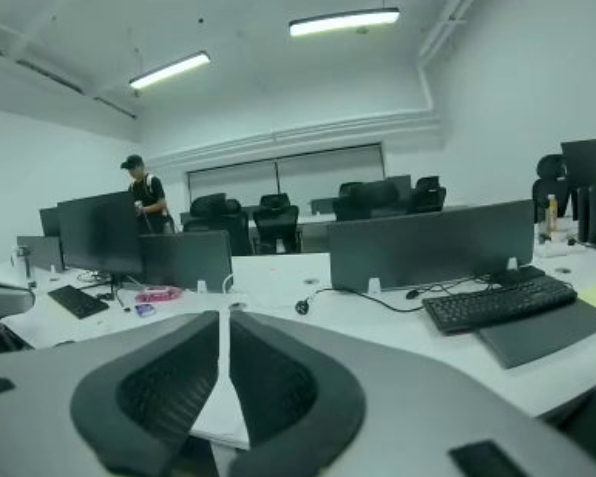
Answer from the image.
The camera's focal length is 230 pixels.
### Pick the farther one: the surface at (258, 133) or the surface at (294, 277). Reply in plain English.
The surface at (258, 133) is farther.

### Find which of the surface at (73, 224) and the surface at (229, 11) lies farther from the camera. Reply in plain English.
The surface at (229, 11) lies farther out.

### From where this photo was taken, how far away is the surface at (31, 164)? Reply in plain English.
The depth is 1.52 metres.

